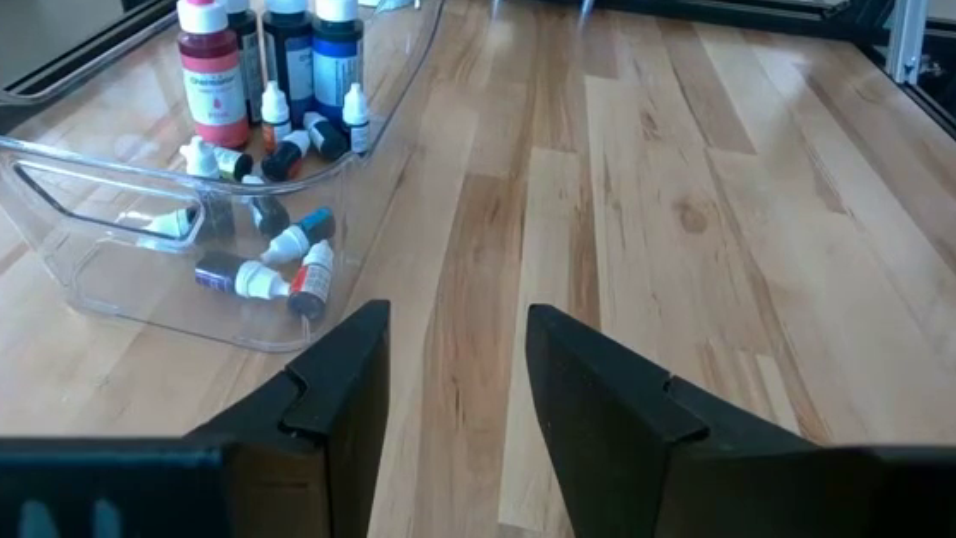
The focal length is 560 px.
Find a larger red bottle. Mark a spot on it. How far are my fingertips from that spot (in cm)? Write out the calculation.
Where the fingertips would meet: at (469, 331), depth ~ 11.0 cm
Larger red bottle: at (206, 47), depth ~ 33.3 cm
Forward = object depth - fingertip depth = 33.3 - 11.0 = 22.3 cm
Right of the fingertips ~ -13.8 cm
Down from the fingertips ~ -13.2 cm
Total distance = sqrt(forward**2 + right**2 + down**2) = sqrt(22.3**2 + (-13.8)**2 + (-13.2)**2) = 29.4 cm
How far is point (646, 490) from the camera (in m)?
0.064
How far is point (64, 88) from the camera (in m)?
0.429
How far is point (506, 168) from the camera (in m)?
0.397
